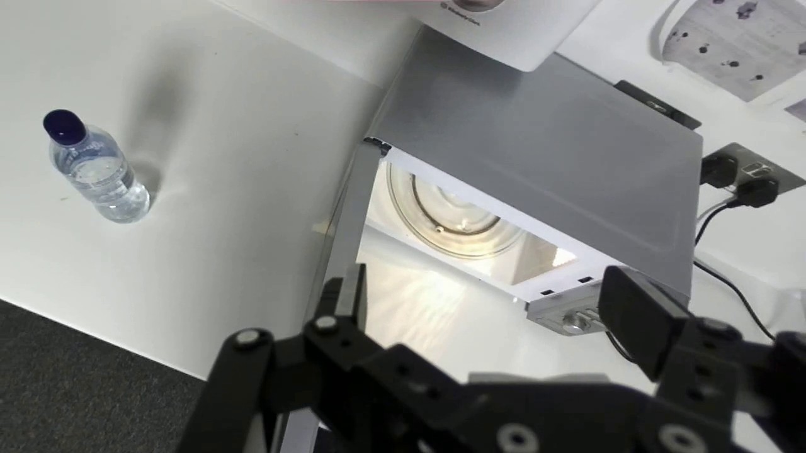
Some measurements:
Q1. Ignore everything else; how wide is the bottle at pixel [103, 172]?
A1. About 6.5 cm

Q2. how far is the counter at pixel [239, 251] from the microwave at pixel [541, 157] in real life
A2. About 44.5 cm

